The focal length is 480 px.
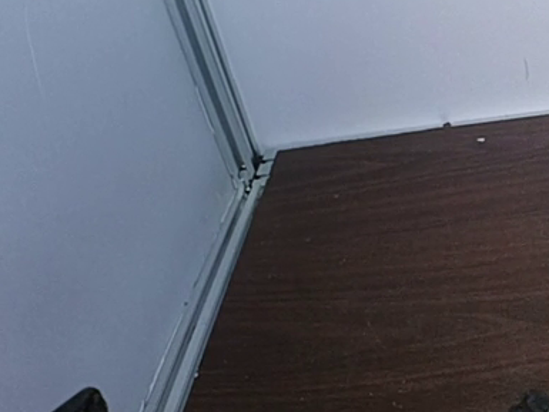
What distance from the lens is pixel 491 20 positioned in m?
0.396

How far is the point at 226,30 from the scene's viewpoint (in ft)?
1.512

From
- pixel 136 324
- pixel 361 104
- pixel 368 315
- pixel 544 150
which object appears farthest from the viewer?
pixel 361 104

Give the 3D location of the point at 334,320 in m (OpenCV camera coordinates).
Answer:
(0.037, 0.073, 0.298)

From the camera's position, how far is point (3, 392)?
201 millimetres

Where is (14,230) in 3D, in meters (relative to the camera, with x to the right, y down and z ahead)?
(-0.138, 0.014, 0.230)

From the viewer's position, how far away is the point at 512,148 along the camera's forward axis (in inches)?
15.08

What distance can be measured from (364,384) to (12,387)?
0.614ft

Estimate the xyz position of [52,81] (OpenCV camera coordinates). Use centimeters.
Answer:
(-13.8, -7.4, 26.7)

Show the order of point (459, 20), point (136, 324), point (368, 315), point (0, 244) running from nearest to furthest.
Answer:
point (0, 244) < point (368, 315) < point (136, 324) < point (459, 20)

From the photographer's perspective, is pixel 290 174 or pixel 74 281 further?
pixel 290 174

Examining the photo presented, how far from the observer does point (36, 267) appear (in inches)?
9.48

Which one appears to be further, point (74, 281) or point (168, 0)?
point (168, 0)

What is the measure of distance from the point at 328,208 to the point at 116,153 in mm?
176

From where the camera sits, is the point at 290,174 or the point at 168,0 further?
the point at 290,174

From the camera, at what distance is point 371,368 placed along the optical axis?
0.848 feet

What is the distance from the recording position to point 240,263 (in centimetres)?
37.2

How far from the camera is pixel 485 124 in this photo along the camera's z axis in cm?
43.1

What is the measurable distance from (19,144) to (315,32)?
0.303m

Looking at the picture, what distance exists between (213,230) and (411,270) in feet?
0.652

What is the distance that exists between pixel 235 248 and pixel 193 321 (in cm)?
7.4

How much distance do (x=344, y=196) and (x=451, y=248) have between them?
115 millimetres

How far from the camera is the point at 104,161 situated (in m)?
0.311
